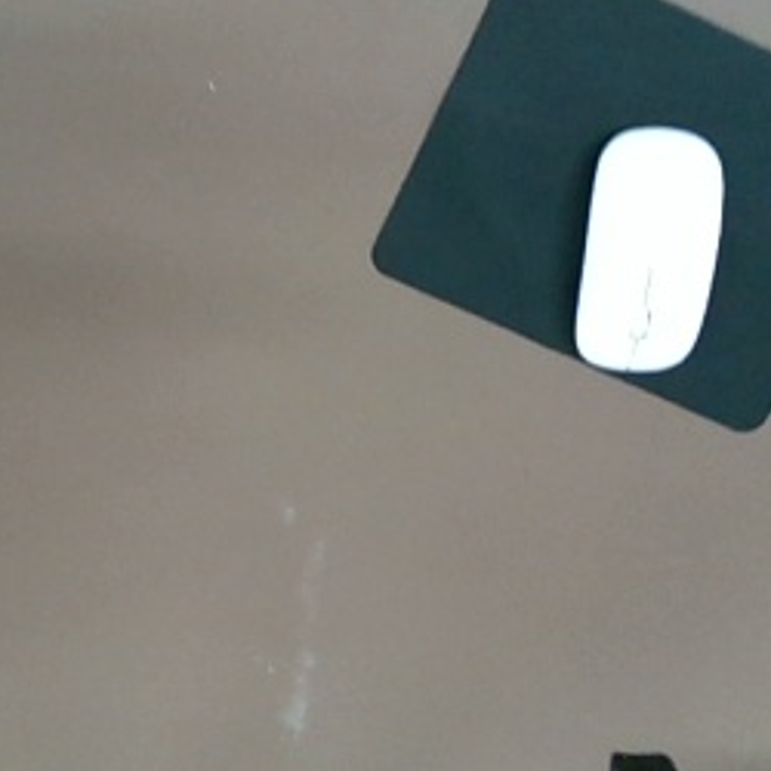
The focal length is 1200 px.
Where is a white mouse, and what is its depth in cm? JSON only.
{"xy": [658, 177], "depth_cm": 52.2}
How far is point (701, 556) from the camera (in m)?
0.60
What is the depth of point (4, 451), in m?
0.59
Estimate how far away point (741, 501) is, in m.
0.59
